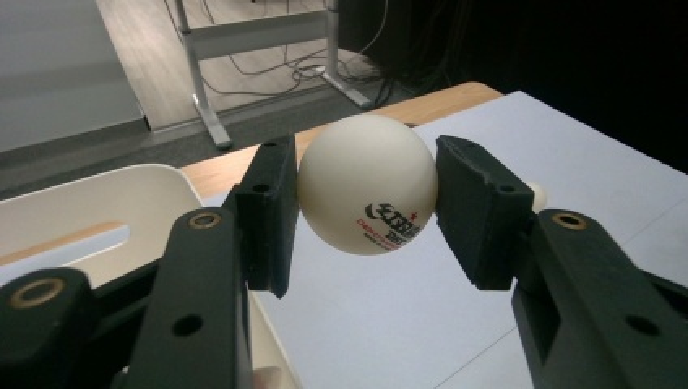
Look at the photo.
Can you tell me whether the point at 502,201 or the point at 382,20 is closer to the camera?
The point at 502,201.
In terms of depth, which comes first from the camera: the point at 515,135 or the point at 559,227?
The point at 559,227.
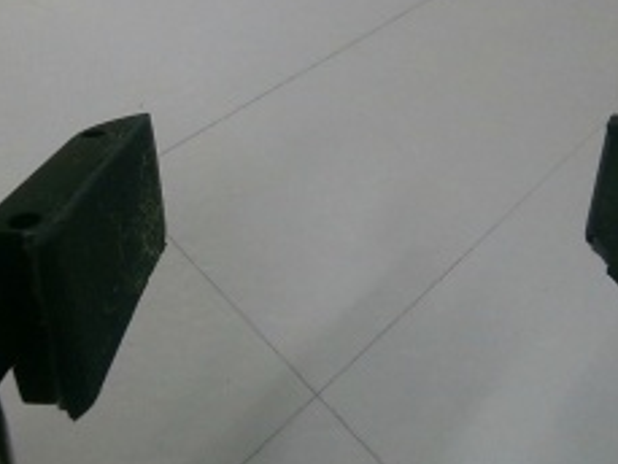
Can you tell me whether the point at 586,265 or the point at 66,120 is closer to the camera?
The point at 586,265.
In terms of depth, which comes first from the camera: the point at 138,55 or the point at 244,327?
The point at 244,327.
